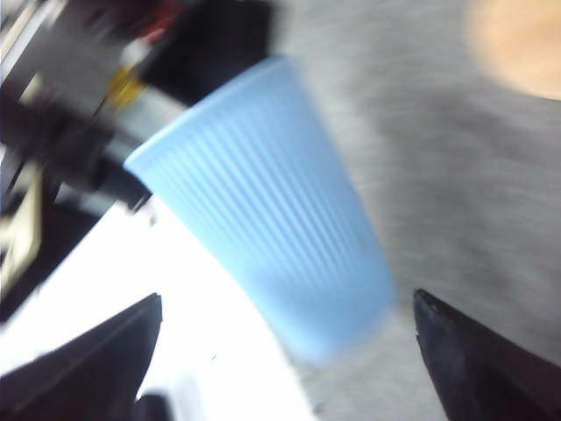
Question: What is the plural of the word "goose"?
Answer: The plural of "goose" is "geese".

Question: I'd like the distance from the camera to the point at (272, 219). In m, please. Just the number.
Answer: 0.120

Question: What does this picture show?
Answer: A blurry view shows a light blue ribbed cup on a grey surface between two dark gripper fingers, with a white area and some dark clutter on the left.

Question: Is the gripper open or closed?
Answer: The gripper is open, with a wide gap between its two dark fingers.

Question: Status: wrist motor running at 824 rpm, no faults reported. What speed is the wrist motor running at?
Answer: The wrist motor is running at 824 rpm.

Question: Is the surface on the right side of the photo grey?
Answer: Yes, the surface on the right is grey.

